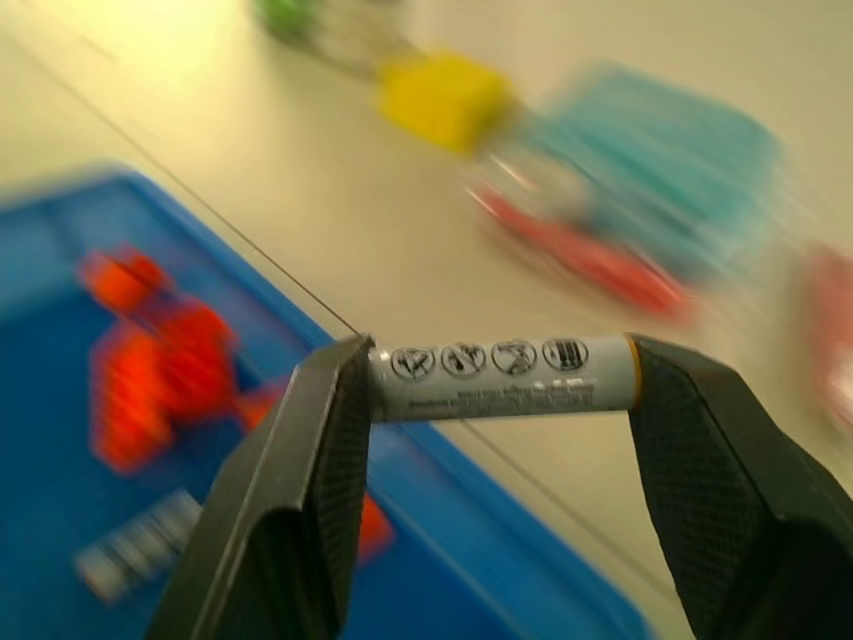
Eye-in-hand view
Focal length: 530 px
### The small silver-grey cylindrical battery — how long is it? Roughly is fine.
Maybe 2 inches.

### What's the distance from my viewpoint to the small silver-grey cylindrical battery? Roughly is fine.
4 inches.

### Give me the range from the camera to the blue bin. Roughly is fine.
I'd estimate 8 inches.

